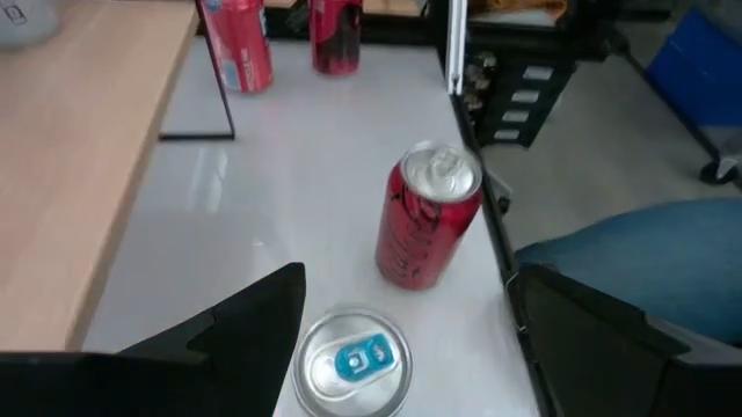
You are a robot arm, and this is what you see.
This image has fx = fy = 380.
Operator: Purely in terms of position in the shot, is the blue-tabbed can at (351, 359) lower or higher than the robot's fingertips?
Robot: Lower.
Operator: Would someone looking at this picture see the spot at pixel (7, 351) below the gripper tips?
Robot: Yes.
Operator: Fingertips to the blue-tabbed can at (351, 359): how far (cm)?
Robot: About 6.5 centimeters.
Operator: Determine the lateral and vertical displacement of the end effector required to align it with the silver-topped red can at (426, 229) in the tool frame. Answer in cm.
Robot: Right 2.3 centimeters; down 3.9 centimeters.
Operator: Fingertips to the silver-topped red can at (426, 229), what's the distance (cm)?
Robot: roughly 13.8 centimeters
